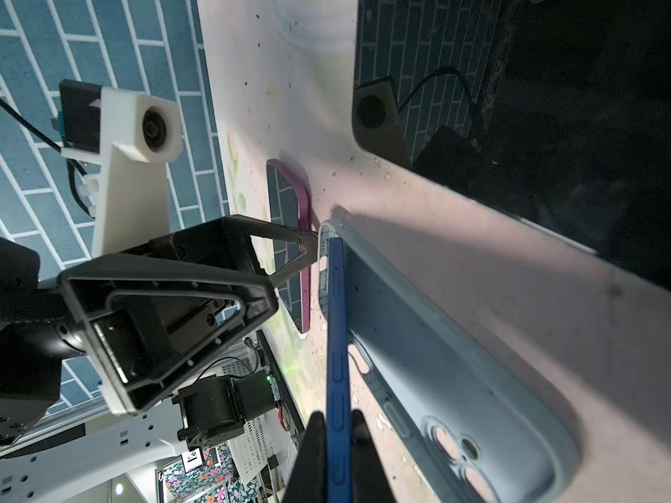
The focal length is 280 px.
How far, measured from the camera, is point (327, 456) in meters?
0.072

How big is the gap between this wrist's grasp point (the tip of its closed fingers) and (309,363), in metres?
0.217

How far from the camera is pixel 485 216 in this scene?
0.091m

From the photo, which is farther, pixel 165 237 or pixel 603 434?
pixel 165 237

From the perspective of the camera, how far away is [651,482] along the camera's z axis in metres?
0.067

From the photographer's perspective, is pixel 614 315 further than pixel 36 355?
No

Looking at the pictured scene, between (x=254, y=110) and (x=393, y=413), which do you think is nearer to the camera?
(x=393, y=413)

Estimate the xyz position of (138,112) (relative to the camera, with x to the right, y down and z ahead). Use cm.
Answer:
(-8.9, -5.8, 13.0)

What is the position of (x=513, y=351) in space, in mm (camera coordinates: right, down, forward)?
(58, 31, 92)

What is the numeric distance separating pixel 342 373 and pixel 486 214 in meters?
0.065

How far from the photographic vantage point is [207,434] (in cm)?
38.4

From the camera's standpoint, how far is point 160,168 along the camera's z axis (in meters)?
0.157

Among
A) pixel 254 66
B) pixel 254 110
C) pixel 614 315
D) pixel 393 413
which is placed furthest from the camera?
pixel 254 110

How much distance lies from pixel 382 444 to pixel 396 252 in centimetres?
13.7

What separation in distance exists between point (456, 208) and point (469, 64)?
0.040m

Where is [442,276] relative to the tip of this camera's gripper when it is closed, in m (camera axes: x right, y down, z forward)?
(0.044, -0.045, 0.019)

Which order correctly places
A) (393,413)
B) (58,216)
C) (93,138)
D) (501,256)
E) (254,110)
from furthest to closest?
(58,216), (254,110), (393,413), (93,138), (501,256)

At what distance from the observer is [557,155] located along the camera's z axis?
0.066 meters

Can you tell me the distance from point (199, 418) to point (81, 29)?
0.522 m

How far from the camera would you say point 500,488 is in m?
0.107

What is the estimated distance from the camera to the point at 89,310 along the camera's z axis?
0.102 metres

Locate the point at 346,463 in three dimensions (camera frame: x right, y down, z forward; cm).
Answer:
(0.3, 5.0, 7.0)

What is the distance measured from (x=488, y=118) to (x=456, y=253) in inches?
1.68

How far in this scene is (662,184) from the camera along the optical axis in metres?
0.054

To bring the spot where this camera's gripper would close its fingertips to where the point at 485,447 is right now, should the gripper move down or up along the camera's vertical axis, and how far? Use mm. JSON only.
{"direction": "down", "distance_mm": 18}

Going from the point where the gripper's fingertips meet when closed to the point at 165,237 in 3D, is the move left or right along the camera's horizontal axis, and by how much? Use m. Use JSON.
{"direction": "left", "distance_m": 0.092}

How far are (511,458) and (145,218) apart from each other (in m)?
0.197
